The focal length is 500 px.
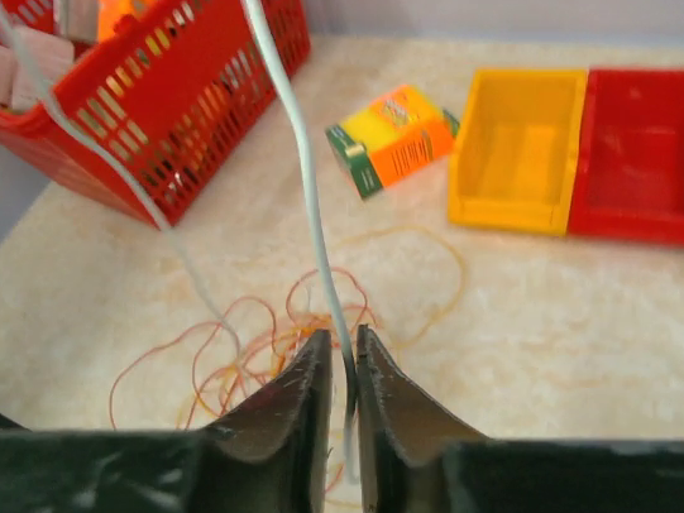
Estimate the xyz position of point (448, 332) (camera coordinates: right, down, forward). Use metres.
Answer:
(0.107, 0.077, 0.493)

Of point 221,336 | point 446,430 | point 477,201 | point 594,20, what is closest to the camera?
point 446,430

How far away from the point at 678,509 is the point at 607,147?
2.002 feet

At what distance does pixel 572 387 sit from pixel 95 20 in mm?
783

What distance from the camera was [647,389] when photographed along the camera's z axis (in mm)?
414

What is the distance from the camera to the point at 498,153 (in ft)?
1.936

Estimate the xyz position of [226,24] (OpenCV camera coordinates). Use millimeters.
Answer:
(-143, -288, 625)

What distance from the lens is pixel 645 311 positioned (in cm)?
44.9

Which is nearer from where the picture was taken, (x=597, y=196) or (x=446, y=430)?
(x=446, y=430)

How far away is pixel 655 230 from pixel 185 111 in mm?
538

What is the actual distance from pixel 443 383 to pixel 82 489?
0.463 m

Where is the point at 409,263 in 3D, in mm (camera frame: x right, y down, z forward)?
(75, 8, 549)

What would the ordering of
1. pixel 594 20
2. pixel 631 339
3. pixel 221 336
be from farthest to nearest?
1. pixel 594 20
2. pixel 221 336
3. pixel 631 339

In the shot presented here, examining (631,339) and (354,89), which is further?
(354,89)

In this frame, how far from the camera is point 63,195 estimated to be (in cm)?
79.2

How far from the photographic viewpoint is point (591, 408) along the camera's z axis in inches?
16.50

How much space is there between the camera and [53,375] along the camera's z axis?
1.993 feet

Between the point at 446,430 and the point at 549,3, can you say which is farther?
the point at 549,3

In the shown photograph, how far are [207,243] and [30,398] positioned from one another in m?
0.281

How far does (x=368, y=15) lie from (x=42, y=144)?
508 millimetres

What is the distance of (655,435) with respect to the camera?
0.395m

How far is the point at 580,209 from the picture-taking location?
0.469 meters

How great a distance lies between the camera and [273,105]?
0.760m
